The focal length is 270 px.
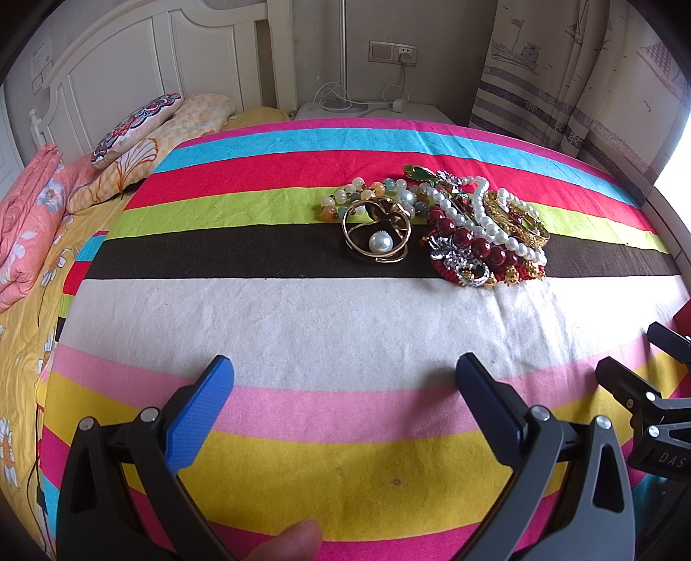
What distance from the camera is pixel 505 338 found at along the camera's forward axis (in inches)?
4.66

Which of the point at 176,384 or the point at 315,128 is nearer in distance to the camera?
the point at 176,384

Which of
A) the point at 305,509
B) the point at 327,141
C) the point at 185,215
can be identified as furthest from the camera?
the point at 327,141

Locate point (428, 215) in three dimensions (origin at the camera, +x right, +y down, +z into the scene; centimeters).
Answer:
(5.1, -4.3, 15.4)

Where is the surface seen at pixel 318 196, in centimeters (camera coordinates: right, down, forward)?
(-1.9, -6.4, 18.5)

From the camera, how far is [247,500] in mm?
76

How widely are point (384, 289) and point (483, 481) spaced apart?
4.21 inches

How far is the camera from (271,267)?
147 mm

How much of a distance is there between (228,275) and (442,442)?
0.139 metres

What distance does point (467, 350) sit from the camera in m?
0.116

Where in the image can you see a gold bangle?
[518,220]

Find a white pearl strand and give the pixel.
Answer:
[489, 224]

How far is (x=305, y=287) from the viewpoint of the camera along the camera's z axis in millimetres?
139

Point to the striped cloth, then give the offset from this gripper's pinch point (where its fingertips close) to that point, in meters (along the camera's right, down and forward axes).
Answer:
(302, 319), offset (-0.020, -0.018, -0.003)

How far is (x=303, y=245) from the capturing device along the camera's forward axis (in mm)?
156

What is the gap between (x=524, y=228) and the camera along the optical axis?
145mm

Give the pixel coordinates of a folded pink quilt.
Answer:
(26, 225)

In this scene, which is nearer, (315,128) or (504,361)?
(504,361)

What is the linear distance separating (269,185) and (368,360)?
157 mm

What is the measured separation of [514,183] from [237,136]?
313 millimetres

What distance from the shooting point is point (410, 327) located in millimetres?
124
